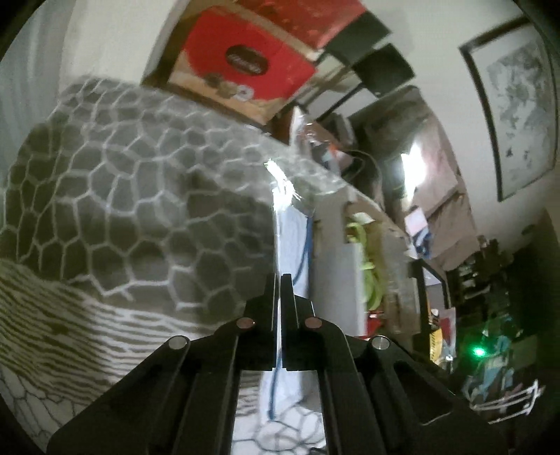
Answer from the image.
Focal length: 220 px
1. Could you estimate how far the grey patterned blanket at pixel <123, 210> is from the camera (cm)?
14.2cm, roughly.
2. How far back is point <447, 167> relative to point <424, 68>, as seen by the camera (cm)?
Point <447, 167> is 24.9cm farther back.
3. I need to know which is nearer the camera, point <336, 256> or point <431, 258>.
It's point <336, 256>.
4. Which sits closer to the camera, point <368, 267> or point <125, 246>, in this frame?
Point <125, 246> is in front.
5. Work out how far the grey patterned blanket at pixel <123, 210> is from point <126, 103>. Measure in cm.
The distance is about 13.2cm.
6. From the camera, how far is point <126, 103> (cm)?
About 16.7cm.
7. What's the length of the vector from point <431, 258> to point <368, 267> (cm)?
About 167.3cm apart.
